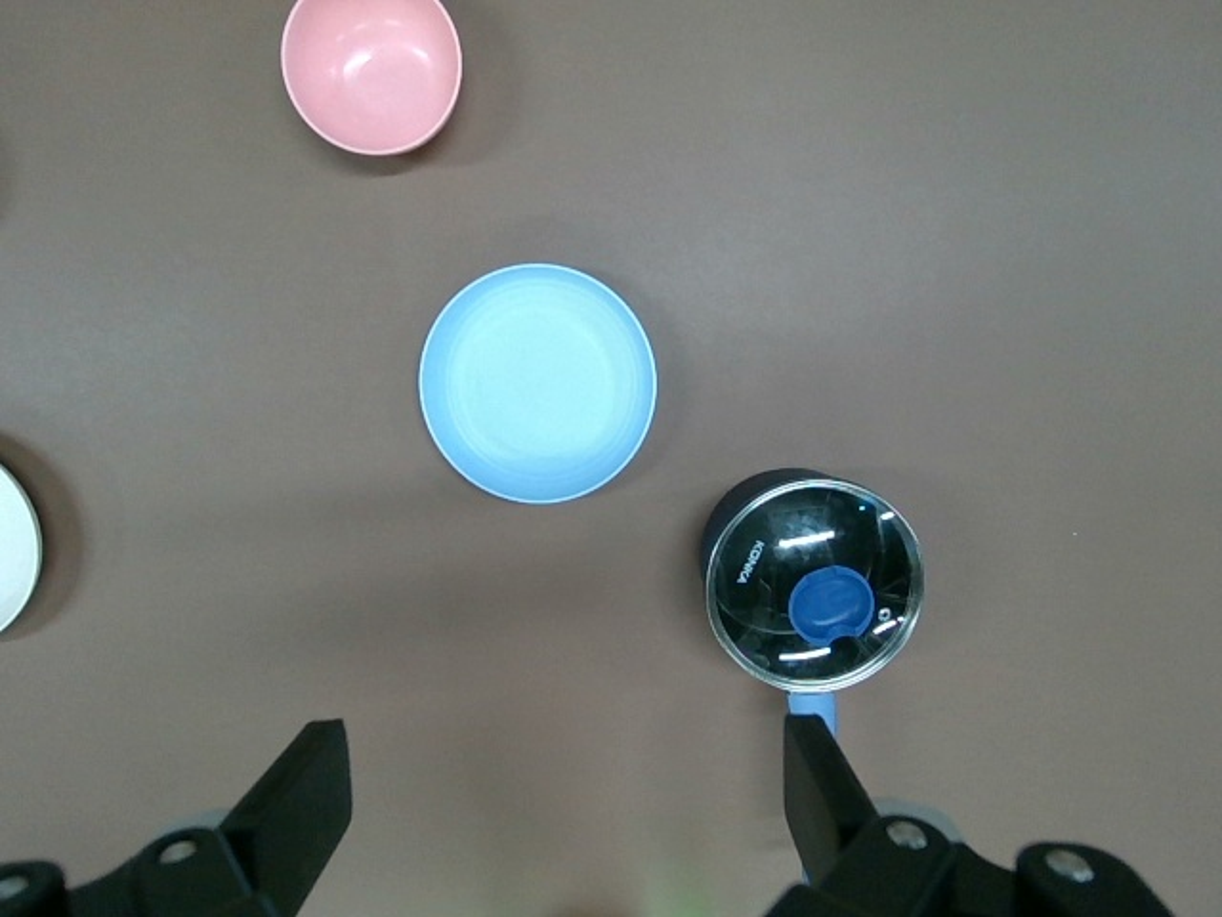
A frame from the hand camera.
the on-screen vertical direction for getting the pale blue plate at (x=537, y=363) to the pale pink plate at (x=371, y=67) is up
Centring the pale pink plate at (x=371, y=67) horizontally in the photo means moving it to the right.
